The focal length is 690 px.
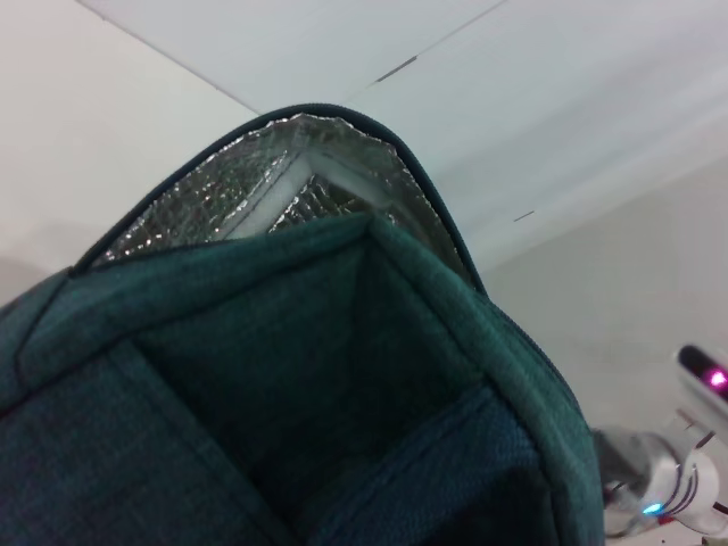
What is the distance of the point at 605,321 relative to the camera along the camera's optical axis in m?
1.63

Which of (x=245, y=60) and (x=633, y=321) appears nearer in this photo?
(x=245, y=60)

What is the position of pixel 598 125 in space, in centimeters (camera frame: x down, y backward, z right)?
(-21.8, -100.8, 35.0)

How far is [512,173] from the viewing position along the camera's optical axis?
3.473 feet

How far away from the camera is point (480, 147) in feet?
2.97

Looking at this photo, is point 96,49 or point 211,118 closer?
point 96,49

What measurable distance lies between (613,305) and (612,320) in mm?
35

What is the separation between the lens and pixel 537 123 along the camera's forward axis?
2.971 ft

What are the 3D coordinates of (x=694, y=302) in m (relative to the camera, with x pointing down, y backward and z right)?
(0.059, -1.577, 0.762)

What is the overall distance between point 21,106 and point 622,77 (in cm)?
75.2

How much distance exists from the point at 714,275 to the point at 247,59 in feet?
4.47

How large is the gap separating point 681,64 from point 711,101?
0.847ft

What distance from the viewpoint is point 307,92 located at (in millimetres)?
623

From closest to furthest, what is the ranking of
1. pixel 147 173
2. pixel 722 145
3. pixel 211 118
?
pixel 147 173
pixel 211 118
pixel 722 145

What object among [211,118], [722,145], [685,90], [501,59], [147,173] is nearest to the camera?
[147,173]

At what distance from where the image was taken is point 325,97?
64.0cm

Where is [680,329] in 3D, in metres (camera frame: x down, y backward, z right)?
(0.121, -1.585, 0.735)

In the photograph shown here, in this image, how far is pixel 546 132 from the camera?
3.120ft

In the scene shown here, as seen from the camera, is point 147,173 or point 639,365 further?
point 639,365

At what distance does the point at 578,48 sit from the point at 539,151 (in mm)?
277

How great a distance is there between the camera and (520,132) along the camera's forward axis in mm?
913

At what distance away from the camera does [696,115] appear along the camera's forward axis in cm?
115.7

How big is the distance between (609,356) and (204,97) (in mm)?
1338
